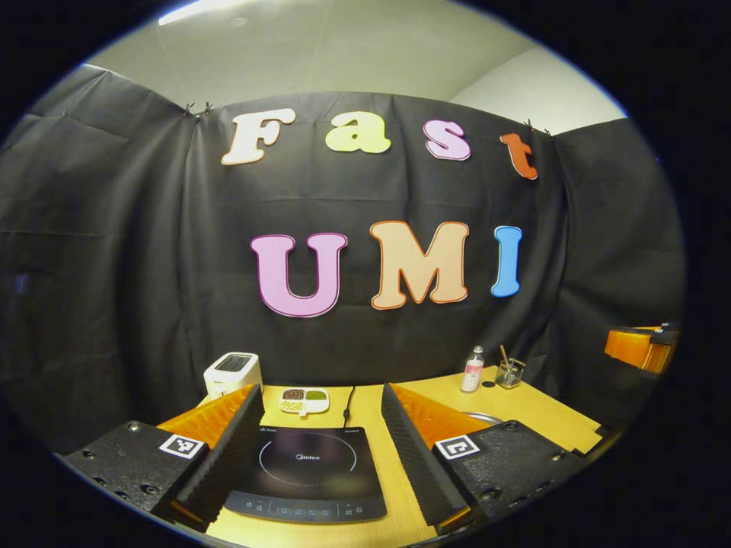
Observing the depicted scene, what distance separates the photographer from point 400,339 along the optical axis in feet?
2.560

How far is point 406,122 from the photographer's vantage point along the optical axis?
752 mm

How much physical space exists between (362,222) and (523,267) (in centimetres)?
65.5

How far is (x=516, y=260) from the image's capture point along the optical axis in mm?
800

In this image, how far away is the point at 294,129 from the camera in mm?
695

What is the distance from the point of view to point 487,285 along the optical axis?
807 mm

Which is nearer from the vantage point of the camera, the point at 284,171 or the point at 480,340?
the point at 284,171

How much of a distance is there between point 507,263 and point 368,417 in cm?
74.6

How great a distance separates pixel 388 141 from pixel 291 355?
901mm

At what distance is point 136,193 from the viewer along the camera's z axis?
0.461m

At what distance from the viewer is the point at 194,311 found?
0.644m

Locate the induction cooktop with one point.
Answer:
(307,472)

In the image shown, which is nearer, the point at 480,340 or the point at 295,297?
the point at 295,297

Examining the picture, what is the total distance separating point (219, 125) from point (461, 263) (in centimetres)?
108.3

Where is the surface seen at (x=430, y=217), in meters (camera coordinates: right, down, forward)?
(0.221, -0.212, 0.770)

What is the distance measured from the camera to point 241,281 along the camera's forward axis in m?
0.690

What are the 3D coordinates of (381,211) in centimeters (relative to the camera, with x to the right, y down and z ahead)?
(5.4, -22.7, 75.5)

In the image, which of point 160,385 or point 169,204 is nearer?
point 160,385
